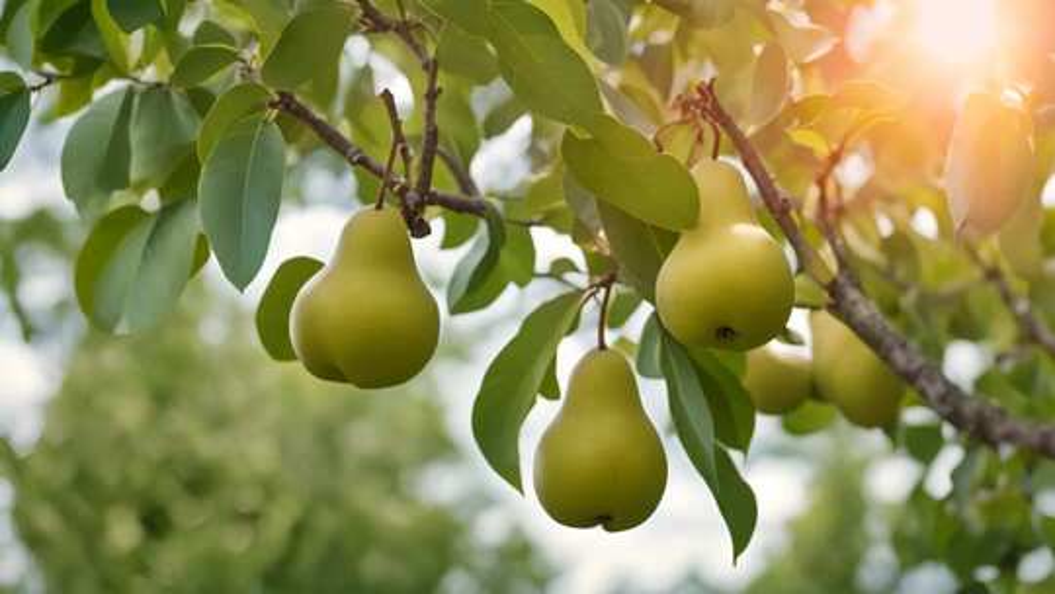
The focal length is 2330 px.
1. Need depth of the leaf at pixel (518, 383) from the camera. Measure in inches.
Approximately 48.8 inches.
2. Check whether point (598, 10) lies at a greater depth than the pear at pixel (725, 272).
yes
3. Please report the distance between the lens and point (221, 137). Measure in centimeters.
116.0 centimeters, roughly.
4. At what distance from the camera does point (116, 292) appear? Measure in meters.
1.305 meters from the camera.
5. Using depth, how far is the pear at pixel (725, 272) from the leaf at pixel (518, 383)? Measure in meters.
They're about 0.173 meters apart.
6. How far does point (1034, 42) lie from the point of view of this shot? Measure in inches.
Somewhere near 47.6 inches.
